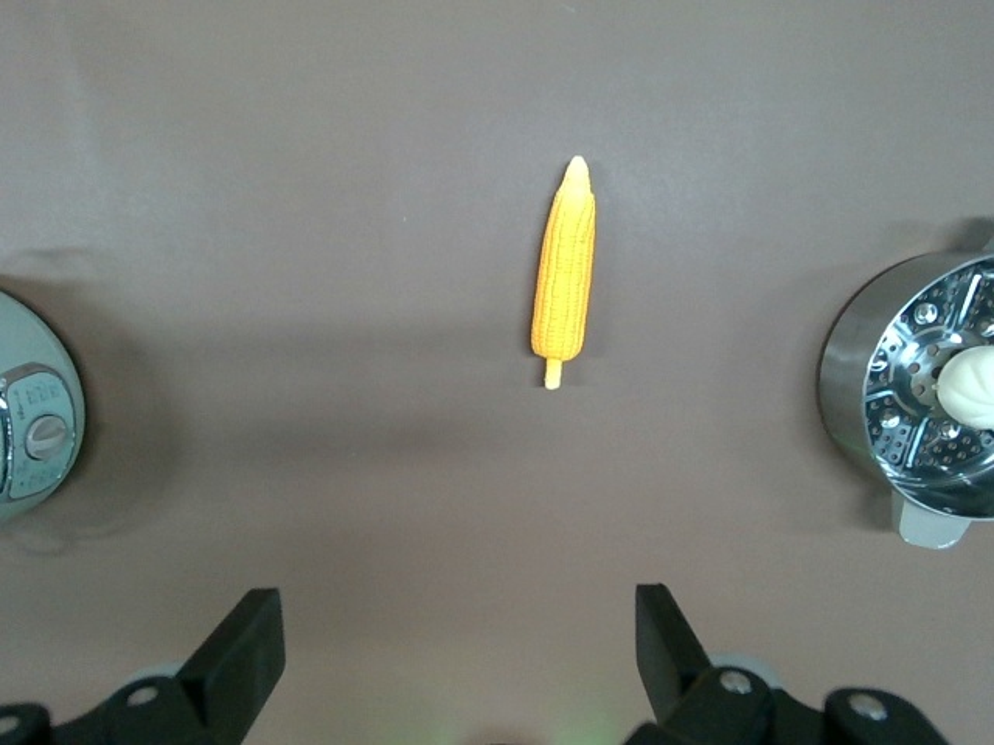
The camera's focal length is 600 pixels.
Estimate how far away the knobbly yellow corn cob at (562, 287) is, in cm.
55.4
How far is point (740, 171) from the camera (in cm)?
55.4
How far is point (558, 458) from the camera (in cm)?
61.5
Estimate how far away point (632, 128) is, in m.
0.549
